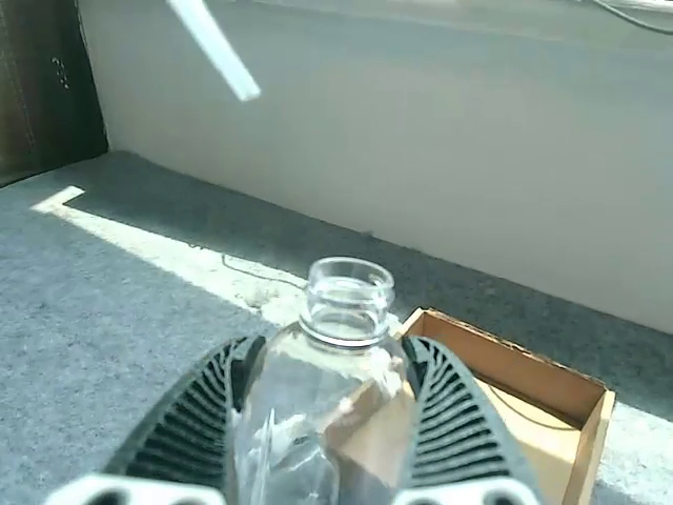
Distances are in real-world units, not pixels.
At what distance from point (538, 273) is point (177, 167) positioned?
1.665 ft

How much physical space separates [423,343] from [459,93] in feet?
1.231

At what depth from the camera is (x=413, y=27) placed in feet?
1.423

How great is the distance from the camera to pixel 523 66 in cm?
40.5

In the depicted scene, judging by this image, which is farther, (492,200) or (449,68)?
(492,200)

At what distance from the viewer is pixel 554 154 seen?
0.425 meters

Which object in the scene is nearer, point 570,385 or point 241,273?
point 570,385

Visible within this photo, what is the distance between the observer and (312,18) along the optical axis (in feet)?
1.576

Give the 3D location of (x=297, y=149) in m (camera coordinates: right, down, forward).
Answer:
(-0.061, -0.123, 0.565)

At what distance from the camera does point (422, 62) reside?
0.445 meters

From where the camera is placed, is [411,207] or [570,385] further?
[411,207]

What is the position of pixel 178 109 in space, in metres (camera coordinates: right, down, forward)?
(-0.226, -0.191, 0.634)

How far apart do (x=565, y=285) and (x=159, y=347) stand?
0.386 meters

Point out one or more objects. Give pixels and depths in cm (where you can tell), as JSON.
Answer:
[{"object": "dip tube", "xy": [216, 47], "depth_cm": 55.7}, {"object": "clear bottle", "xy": [346, 305]}]

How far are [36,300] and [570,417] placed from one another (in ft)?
1.547

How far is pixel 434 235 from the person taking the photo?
20.59 inches

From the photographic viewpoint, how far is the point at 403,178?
51.0cm

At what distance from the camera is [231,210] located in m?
0.600
